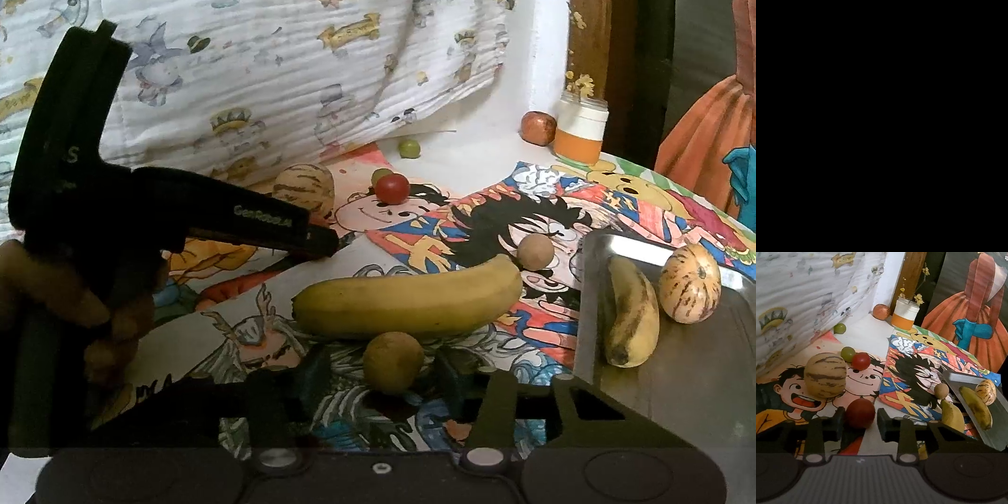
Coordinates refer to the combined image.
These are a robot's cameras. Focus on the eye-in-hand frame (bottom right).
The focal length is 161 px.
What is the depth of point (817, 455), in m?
0.060
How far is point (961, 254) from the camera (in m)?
0.522
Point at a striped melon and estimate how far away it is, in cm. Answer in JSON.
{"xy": [825, 375], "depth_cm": 16.0}
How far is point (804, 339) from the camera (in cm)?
20.2
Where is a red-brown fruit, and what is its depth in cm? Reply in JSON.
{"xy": [881, 311], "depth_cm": 53.8}
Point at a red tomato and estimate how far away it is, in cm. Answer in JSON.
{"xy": [861, 361], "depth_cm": 24.4}
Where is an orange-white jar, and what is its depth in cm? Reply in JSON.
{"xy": [905, 315], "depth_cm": 49.5}
